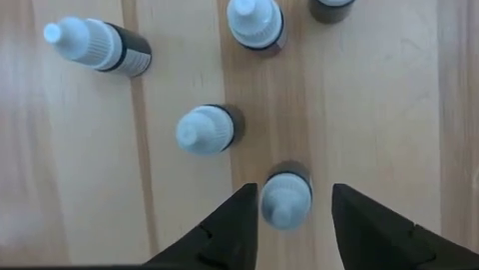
Input: How much distance separates the camera from the white-capped bottle seen at (211, 127)?
Output: 4.1 inches
Input: Looking at the picture, what's the actual width of the small bottle seen at (89, 41)?
Output: 0.7 inches
Input: Please tell me the depth of the white cap seen at (253, 11) as seen from the camera.
Output: 3.7 inches
